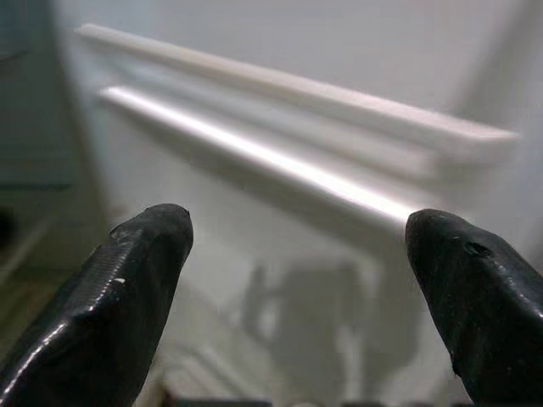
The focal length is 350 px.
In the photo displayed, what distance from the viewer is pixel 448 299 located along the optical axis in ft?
0.260

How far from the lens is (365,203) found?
15.9 centimetres

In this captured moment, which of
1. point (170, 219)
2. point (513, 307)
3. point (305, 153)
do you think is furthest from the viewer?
point (305, 153)

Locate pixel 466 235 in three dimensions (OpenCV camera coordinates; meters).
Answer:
(0.043, 0.007, 0.076)

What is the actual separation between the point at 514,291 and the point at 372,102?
100mm

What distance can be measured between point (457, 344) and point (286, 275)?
0.646ft

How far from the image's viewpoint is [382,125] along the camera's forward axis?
0.142 meters

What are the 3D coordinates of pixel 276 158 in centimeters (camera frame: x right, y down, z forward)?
(0.1, -2.6, 19.8)

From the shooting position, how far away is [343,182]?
0.166 m

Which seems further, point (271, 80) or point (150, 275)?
point (271, 80)

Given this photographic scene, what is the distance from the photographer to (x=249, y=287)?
30.8 cm

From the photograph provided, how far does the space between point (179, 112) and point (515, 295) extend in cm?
24.3

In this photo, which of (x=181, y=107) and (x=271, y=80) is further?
(x=181, y=107)

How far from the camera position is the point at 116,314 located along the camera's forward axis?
0.201 feet

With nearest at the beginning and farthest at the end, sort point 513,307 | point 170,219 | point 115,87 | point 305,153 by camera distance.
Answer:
point 513,307, point 170,219, point 305,153, point 115,87

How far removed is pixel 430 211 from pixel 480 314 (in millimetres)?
35

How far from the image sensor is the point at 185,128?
0.248 meters

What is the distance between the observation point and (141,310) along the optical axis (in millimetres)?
69

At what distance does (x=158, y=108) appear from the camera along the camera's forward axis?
0.872 feet

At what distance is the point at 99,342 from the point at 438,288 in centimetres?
7.5

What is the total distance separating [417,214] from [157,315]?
77mm

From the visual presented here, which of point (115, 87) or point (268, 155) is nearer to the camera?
point (268, 155)

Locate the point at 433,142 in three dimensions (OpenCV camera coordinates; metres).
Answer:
(0.062, -0.024, 0.132)
